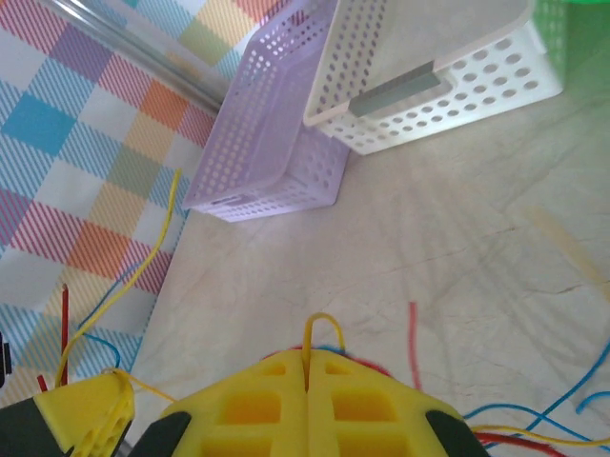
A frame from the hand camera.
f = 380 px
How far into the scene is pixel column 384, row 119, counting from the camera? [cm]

Approx. 33.1 cm

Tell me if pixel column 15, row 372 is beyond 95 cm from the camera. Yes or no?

No

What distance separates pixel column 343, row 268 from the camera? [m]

Approx. 0.364 m

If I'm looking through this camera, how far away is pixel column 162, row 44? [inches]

Approx. 30.5 in

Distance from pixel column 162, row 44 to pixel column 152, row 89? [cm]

Approx. 9.5 cm

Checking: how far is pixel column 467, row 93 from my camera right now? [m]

Approx. 0.282 m

